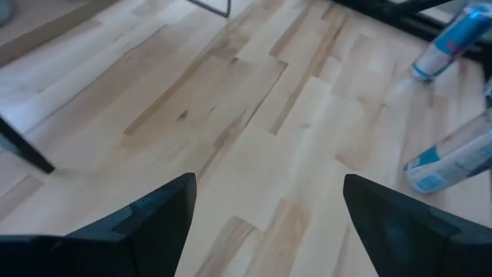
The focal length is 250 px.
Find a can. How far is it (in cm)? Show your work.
Pixel: (470, 25)
Edges: (443, 31), (465, 52)
Span in pixels = √((465 − 443)² + (52 − 31)²) = 30 px
True span ≈ 5.1 cm
Distance from the camera = focal length × true span ÷ span in pixels = 250 × 5.1 ÷ 30 = 42.5 cm
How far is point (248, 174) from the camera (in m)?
0.324
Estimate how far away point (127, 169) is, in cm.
30.2
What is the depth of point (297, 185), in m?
0.326
